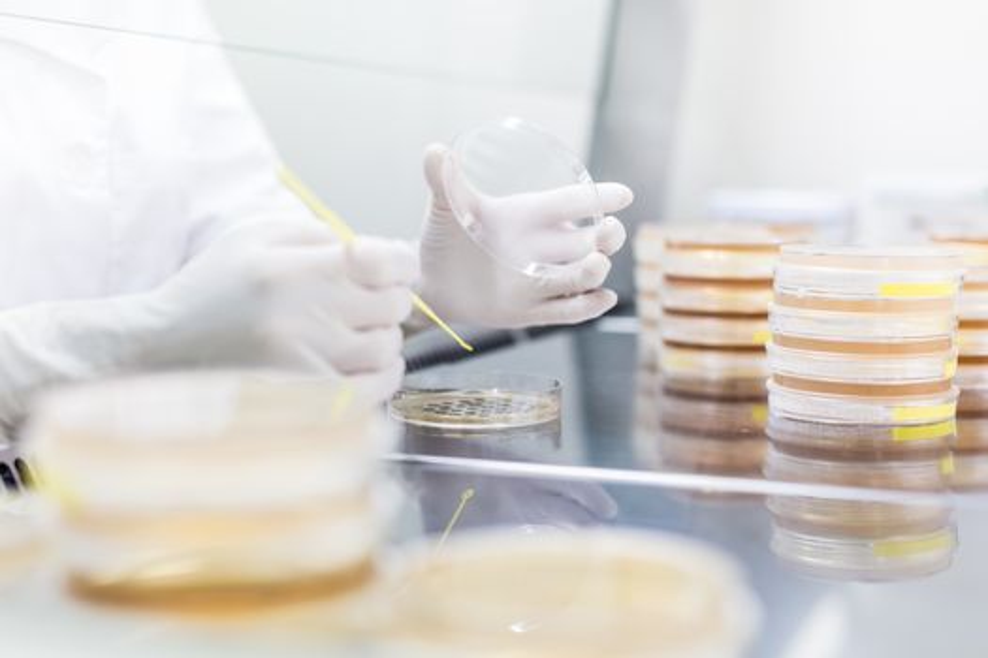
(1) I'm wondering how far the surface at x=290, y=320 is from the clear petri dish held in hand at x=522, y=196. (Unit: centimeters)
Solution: 21.6 centimeters
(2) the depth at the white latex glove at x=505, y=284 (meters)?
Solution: 0.938 meters
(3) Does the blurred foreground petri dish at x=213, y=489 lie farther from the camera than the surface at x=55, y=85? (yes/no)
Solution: no
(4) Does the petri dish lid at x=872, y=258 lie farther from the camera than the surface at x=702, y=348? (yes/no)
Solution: no
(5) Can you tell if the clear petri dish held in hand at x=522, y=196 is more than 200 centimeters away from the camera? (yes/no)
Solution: no
